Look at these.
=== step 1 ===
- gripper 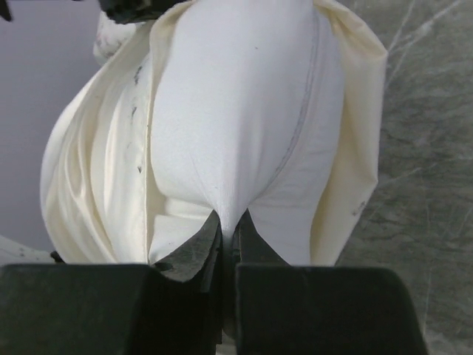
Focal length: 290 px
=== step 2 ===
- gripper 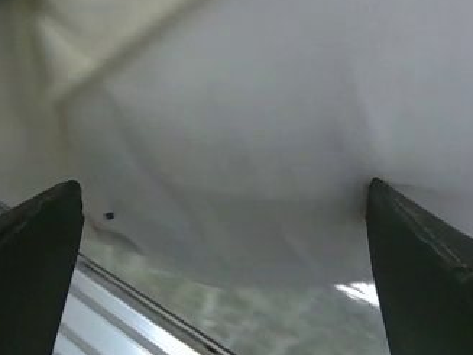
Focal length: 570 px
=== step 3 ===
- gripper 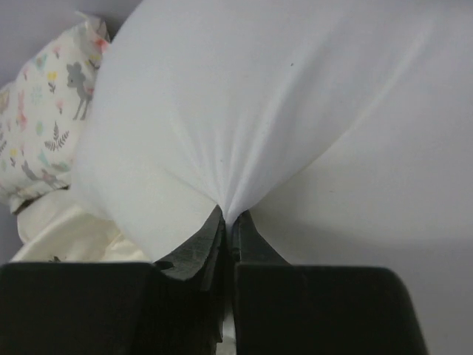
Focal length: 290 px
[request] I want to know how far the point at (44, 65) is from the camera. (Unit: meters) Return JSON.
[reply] {"value_m": 0.510}
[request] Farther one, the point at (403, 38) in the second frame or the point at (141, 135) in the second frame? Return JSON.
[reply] {"value": "point at (141, 135) in the second frame"}
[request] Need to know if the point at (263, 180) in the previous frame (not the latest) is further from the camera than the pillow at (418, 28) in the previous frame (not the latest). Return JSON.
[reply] {"value": true}
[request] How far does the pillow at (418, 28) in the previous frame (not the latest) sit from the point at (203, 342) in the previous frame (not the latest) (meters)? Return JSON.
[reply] {"value_m": 0.270}
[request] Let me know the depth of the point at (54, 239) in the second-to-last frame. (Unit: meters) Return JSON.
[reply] {"value_m": 0.131}
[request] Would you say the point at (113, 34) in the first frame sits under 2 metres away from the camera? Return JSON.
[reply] {"value": true}
